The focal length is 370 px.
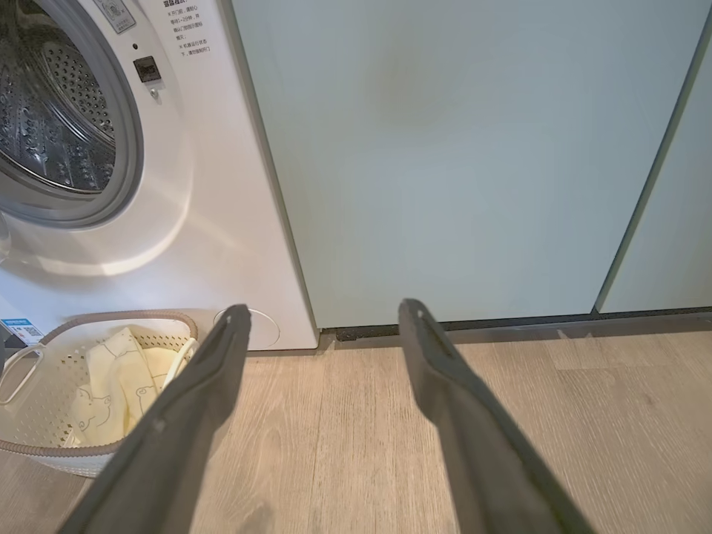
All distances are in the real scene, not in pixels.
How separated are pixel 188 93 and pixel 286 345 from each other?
1.364 ft

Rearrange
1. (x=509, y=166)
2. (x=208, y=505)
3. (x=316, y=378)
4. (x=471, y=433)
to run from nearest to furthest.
(x=471, y=433) → (x=509, y=166) → (x=208, y=505) → (x=316, y=378)

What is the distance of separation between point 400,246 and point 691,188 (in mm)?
338

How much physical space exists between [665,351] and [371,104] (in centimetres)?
61.1

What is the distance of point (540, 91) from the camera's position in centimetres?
36.1

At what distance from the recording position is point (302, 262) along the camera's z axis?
50.0 centimetres

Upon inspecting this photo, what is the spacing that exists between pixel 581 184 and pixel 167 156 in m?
0.481

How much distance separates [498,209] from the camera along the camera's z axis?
1.471ft

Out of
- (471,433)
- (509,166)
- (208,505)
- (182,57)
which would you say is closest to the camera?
(471,433)

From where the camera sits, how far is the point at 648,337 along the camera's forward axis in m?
0.629

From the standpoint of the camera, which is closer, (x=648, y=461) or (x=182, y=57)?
(x=182, y=57)

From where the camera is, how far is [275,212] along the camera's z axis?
446 millimetres

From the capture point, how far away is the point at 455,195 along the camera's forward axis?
43.5 centimetres

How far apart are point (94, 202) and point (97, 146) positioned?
132 millimetres

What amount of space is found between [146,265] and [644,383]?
0.758 meters

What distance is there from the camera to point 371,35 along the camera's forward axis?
1.065ft

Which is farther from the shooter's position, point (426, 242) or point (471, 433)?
point (426, 242)

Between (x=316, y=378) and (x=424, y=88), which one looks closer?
(x=424, y=88)

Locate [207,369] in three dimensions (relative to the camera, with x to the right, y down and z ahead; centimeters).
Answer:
(-3.2, 2.3, 7.7)

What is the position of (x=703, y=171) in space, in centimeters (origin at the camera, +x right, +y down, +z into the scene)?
(38.7, -10.6, 41.7)

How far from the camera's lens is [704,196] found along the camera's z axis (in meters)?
0.438

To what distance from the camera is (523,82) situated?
0.356 metres

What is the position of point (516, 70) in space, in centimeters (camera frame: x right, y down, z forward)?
(15.0, -18.4, 34.8)
